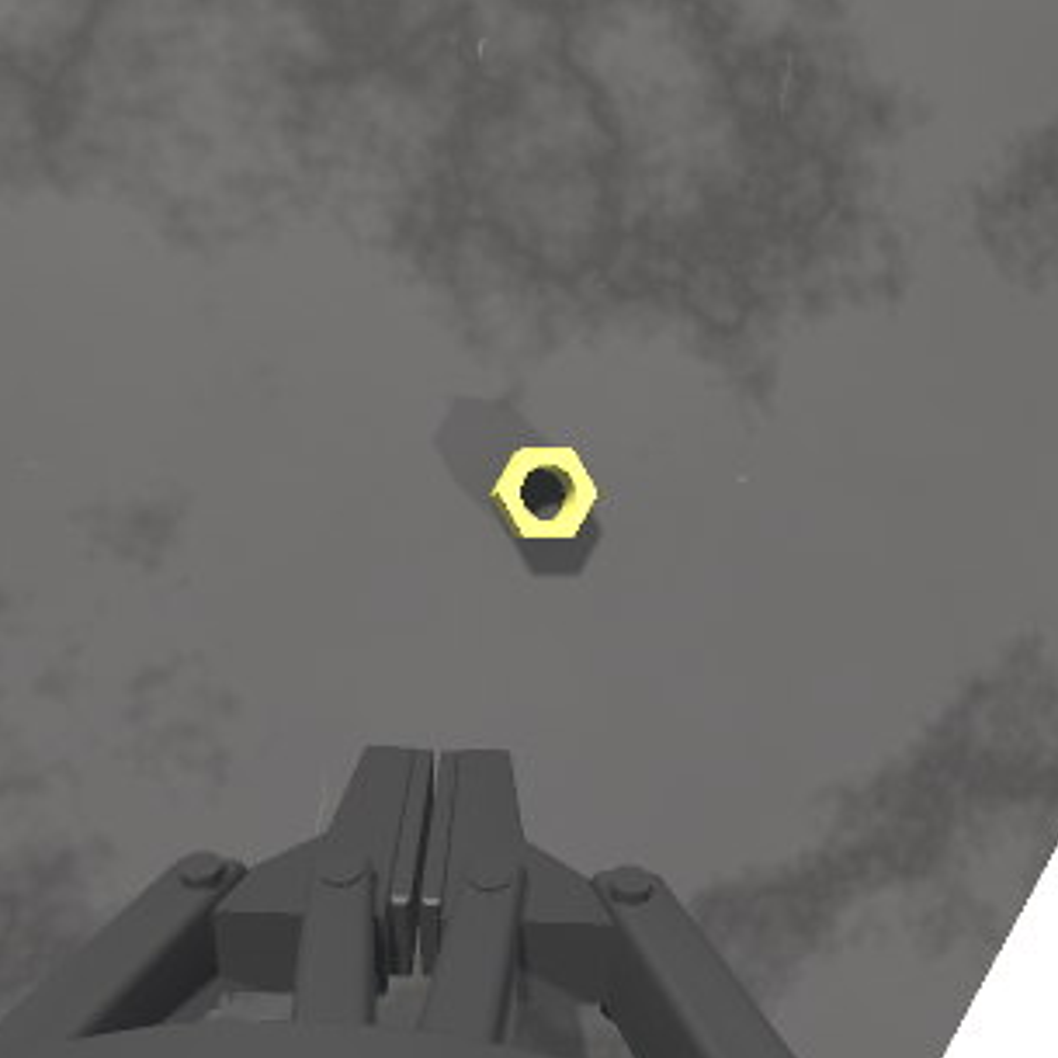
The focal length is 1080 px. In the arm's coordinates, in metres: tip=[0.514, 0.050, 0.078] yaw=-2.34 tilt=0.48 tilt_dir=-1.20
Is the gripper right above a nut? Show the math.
Nut: pixel (570, 483)
Spot straight below the gripper: (394, 726)
Gap right in the picture ≈ 0.030 m
Gap up in the picture ≈ 0.046 m
Picture right, in the arm's axes = (cos(yaw), sin(yaw)) = (cos(-2.34), sin(-2.34)) = (-0.696, -0.718)
Picture up, in the arm's axes = (-sin(yaw), cos(yaw)) = (0.718, -0.696)
Move = gap right × picture right + gap up × picture up = 0.030 × (-0.696, -0.718) + 0.046 × (0.718, -0.696) = (0.012, -0.054) m
Goal = tip + move = (0.514, 0.050) + (0.012, -0.054) = (0.526, -0.004) m
Distance to move = √(0.012² + (-0.054)²) = 0.055 m
Lined up (within 0.02 m)? 0.055 ≥ 0.02, so no
